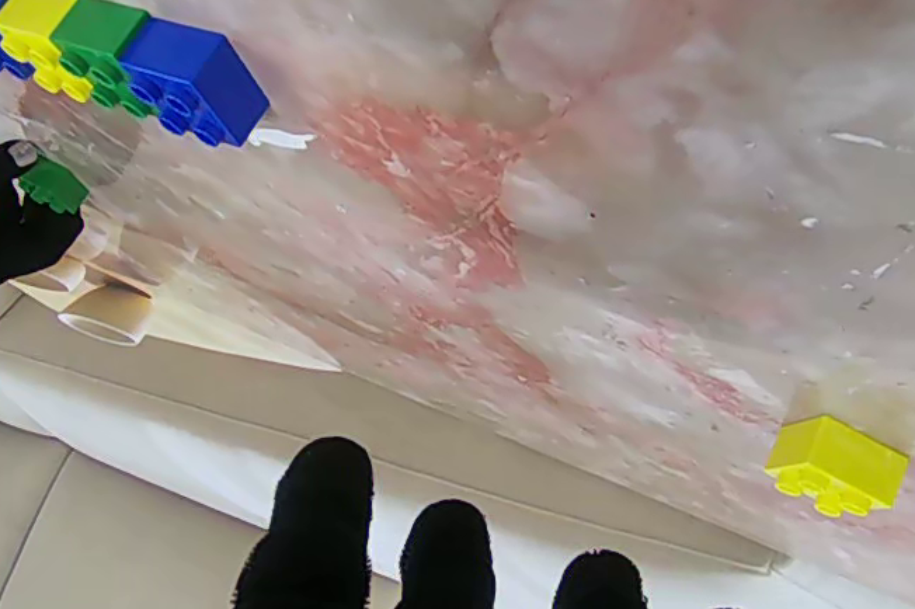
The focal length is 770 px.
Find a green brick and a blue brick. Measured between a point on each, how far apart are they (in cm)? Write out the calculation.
Green brick: at (98, 24), depth ≈ 23.7 cm
Blue brick: at (192, 80), depth ≈ 22.1 cm
Gap across the image ≈ 4.1 cm
Depth gap = 23.7 - 22.1 = 1.6 cm
Straight-line distance = √(gap across the image² + depth gap²) = √(4.1² + 1.6²) = 4.4 cm
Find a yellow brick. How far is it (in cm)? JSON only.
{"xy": [835, 466], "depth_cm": 25.7}
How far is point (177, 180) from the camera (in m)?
0.365
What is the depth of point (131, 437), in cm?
68.8
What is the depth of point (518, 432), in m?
0.498
